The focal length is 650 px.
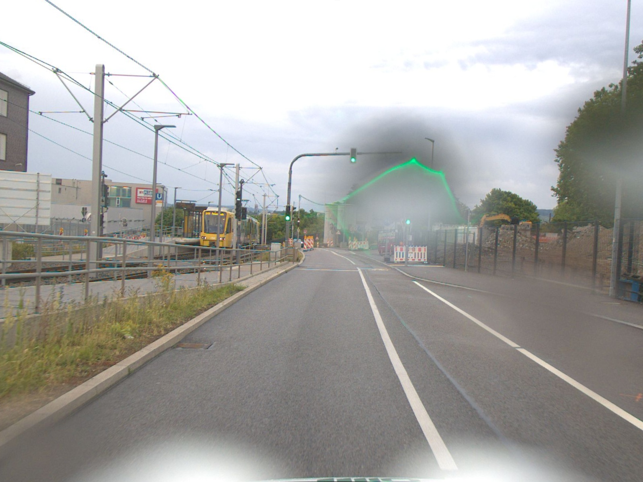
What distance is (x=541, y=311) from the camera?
46.1 feet

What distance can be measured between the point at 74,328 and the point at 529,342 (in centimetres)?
632

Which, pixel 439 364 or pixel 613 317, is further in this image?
pixel 613 317

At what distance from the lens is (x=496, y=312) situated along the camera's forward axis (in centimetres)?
1361

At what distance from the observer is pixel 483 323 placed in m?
11.6

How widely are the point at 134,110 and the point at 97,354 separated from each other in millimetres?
18257

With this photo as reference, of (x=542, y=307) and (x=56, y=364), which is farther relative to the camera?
(x=542, y=307)

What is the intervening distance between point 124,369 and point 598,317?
988cm

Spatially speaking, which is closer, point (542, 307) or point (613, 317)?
point (613, 317)

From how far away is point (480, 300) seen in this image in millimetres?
16127

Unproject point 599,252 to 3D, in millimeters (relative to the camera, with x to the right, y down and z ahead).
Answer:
(8049, 314, 18597)

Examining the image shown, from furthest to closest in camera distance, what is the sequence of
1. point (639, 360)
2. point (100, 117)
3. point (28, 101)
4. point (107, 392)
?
point (28, 101) > point (100, 117) > point (639, 360) > point (107, 392)

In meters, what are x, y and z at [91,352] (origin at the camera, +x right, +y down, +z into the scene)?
(-2.57, 1.19, 7.32)

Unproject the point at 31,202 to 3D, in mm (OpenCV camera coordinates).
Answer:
(-17583, -2234, 39754)

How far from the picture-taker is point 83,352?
7184 millimetres

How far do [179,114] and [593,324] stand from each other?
17.0 metres

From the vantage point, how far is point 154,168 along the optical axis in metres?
19.0

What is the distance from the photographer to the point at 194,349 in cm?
871

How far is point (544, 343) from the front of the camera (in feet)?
31.4

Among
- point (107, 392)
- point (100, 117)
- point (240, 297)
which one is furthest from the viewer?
point (100, 117)

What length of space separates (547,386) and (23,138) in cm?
7668

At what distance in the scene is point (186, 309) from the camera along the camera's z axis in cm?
1185

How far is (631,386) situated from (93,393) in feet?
18.0
